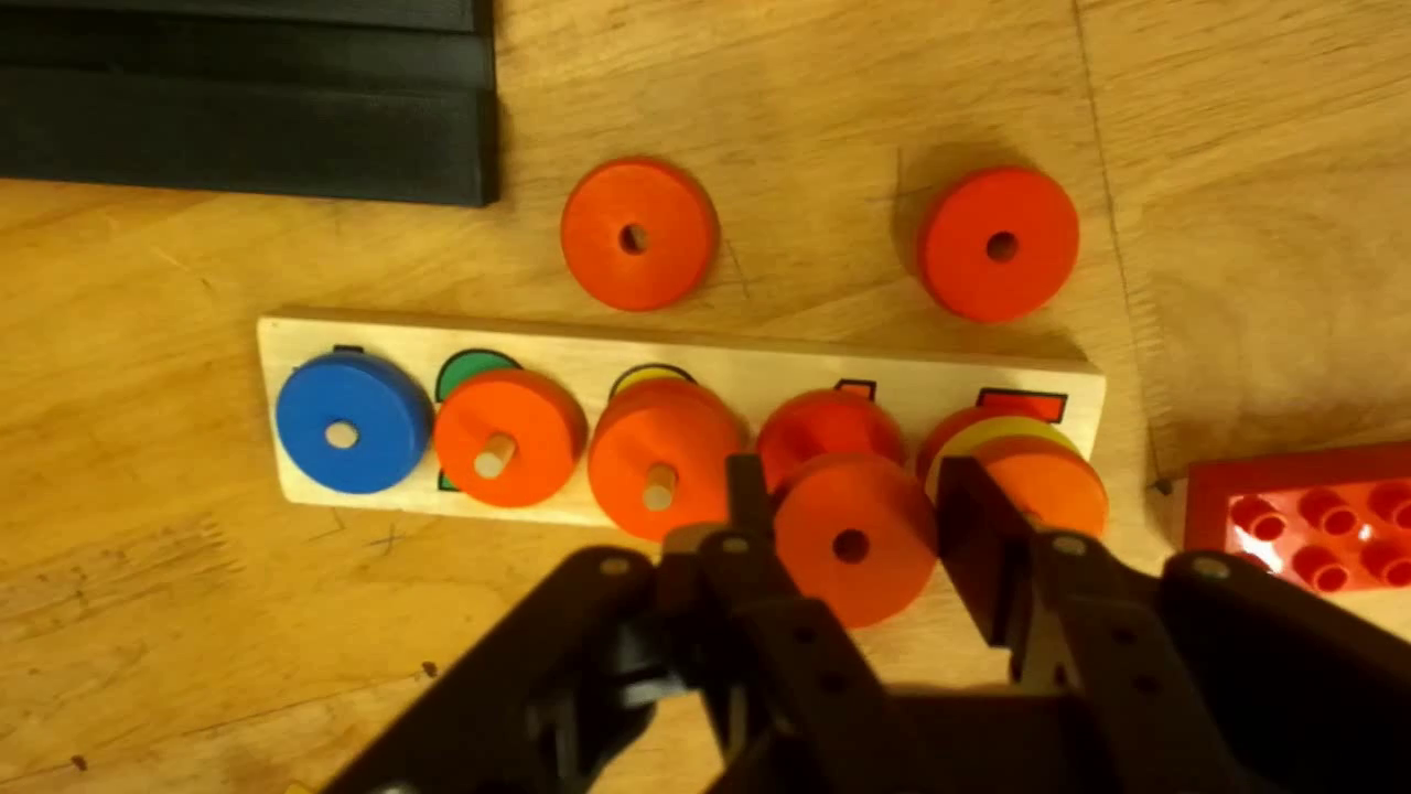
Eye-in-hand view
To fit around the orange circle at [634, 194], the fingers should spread 1.4 inches.
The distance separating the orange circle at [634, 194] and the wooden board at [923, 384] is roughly 3.3 inches.
